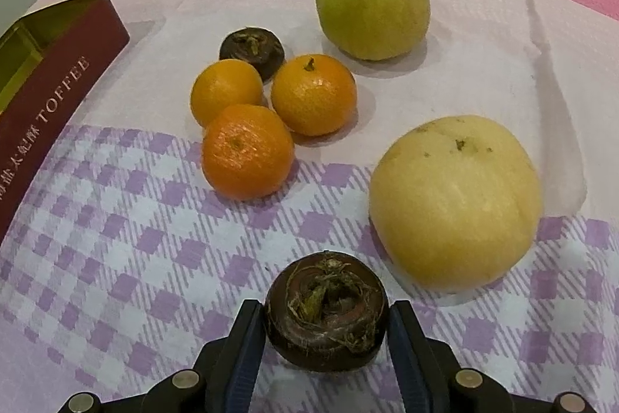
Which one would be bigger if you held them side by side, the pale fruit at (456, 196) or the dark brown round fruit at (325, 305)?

The pale fruit.

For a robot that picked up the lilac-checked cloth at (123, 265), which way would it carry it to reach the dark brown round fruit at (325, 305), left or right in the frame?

Right.

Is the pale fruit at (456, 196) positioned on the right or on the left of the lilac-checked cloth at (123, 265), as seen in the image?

Right.

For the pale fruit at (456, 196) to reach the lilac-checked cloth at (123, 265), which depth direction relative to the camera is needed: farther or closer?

Farther.

